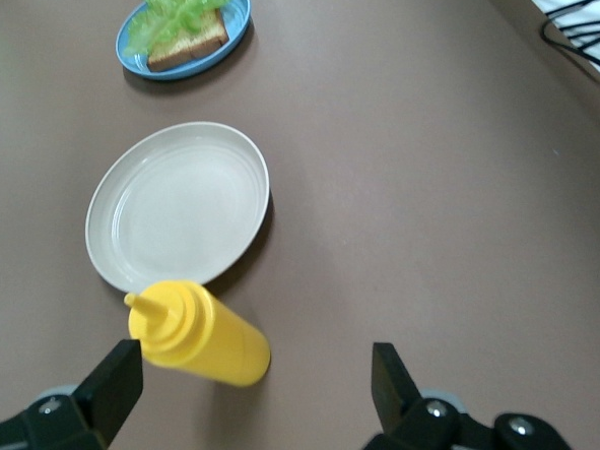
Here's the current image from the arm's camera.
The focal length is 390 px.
Input: To land on the plate near x=177, y=210, should the yellow squeeze bottle move up or down on screen?
Output: Up.
Input: So, is the yellow squeeze bottle currently right of my fingers? Reply YES or NO.
Output: NO.
Input: Are the jaws located left of the plate near x=177, y=210 in this frame? Reply YES or NO.
Output: NO.
Input: relative to the camera, is the plate near x=177, y=210 farther or closer than the yellow squeeze bottle?
Output: Farther.
